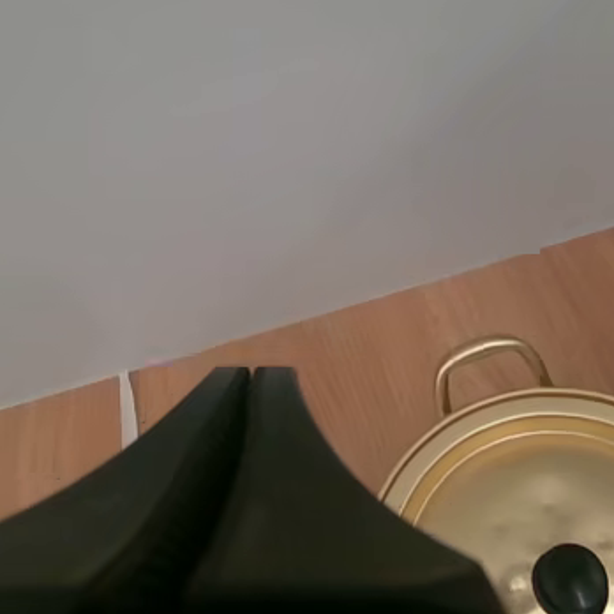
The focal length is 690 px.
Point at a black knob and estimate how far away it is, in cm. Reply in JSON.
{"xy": [570, 579], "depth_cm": 25.9}
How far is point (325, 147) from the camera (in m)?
0.34
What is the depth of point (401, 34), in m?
0.30
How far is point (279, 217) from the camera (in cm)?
37.7
